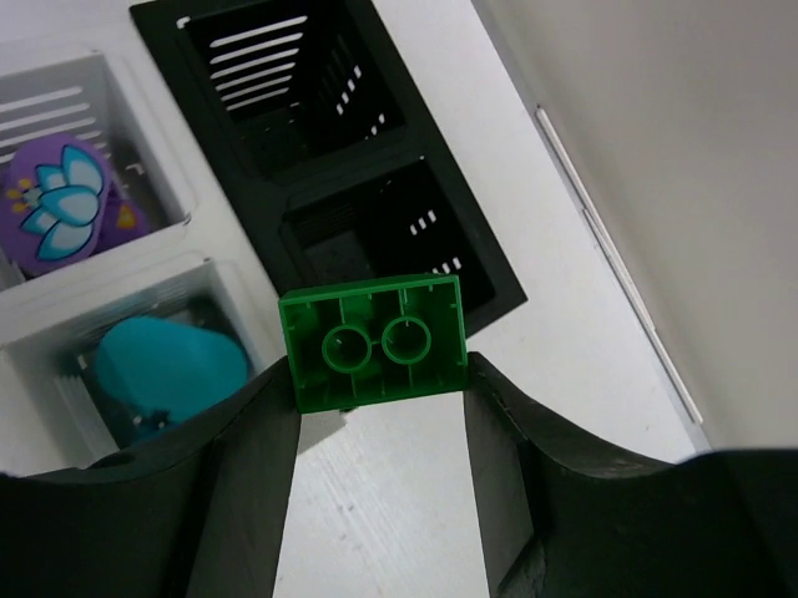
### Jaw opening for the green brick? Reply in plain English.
The green brick measures 3.4 cm across.

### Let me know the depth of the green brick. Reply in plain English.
The z-distance from the camera to the green brick is 13.5 cm.

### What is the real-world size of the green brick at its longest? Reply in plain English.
A ruler laid along the green brick would read about 4.7 cm.

